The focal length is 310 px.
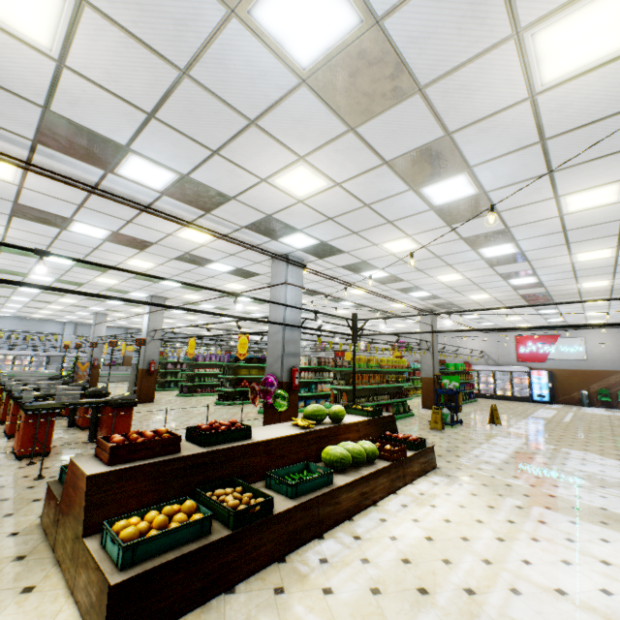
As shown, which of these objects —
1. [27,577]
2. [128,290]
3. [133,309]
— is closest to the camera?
[27,577]

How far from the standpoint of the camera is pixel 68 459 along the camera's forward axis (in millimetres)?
6188

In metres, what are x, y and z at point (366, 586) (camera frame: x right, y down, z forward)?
(0.53, 2.60, 2.91)

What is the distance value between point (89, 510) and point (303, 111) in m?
4.70

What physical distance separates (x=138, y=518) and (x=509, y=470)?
6898 millimetres

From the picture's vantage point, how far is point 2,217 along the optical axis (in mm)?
6855

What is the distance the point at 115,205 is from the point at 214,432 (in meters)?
4.98

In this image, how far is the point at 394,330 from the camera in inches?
1033

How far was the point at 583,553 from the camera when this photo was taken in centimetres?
356

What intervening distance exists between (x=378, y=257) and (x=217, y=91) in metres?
5.97

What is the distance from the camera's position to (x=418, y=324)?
71.0 feet

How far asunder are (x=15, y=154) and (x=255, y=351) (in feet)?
71.9

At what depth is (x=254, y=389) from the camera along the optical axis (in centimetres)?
812

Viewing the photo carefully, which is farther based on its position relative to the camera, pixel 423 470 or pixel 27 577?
pixel 423 470

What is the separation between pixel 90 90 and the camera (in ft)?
11.5

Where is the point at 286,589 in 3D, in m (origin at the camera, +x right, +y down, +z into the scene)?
(-0.22, 2.56, 2.84)

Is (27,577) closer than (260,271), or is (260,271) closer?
(27,577)

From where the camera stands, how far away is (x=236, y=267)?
9.99 m

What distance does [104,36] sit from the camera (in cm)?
291

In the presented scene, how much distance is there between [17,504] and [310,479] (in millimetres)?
4099

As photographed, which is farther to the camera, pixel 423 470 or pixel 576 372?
pixel 576 372

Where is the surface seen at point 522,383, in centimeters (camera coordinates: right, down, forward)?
(1420, 488, 2070)

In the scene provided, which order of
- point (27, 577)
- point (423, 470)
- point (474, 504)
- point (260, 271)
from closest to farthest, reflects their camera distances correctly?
point (27, 577), point (474, 504), point (423, 470), point (260, 271)
